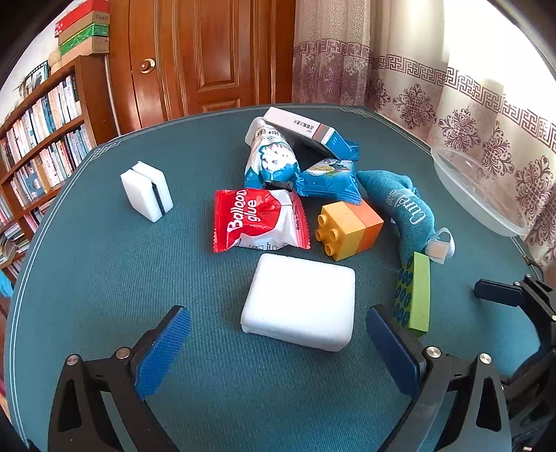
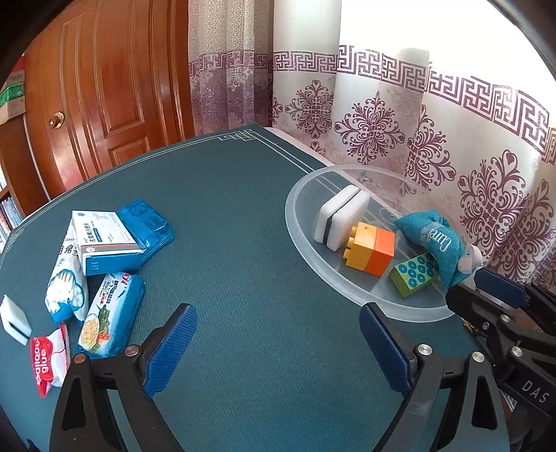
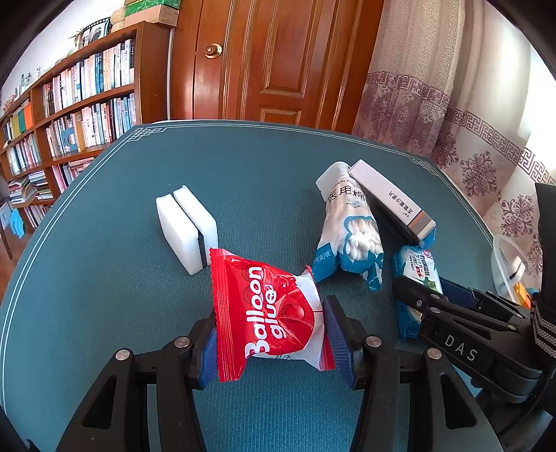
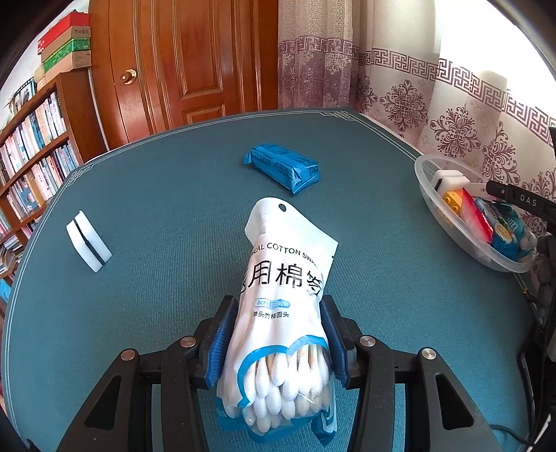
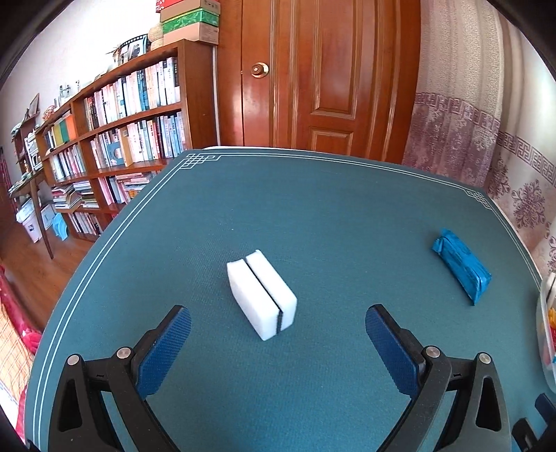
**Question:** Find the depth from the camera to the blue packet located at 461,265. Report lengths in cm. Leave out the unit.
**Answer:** 17.9

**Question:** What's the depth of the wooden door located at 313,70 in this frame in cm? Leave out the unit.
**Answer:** 62.9

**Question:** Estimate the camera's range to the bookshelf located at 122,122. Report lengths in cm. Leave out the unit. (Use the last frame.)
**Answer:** 66.1

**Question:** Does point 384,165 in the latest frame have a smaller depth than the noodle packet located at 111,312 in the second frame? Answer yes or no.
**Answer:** no

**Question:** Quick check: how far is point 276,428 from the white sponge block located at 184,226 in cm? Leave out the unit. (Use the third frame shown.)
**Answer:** 14.0

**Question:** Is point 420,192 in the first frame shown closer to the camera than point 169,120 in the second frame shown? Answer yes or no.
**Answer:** yes

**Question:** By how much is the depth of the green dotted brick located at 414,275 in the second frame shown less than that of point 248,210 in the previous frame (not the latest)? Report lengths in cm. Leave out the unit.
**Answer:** 4.1

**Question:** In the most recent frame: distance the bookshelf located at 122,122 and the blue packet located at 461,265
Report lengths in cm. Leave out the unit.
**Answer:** 120.2

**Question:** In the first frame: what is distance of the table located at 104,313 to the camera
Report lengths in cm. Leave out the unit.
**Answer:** 12.0

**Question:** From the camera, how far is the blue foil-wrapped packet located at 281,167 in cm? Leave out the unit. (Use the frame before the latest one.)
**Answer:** 22.5

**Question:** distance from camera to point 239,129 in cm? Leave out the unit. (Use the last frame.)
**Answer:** 85.2

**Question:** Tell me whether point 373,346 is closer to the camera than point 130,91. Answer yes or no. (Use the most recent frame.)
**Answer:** yes

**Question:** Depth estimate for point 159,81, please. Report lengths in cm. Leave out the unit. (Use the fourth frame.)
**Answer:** 59.0

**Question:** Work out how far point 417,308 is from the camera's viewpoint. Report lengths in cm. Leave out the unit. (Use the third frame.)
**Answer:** 12.5

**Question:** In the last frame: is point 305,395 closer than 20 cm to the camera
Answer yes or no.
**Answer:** yes

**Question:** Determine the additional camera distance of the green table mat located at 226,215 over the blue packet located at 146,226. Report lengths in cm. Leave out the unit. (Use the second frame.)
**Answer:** 4.9

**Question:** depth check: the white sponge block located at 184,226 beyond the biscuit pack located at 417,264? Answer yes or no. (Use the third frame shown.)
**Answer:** no

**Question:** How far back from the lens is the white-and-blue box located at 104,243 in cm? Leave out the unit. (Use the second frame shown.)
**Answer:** 14.6

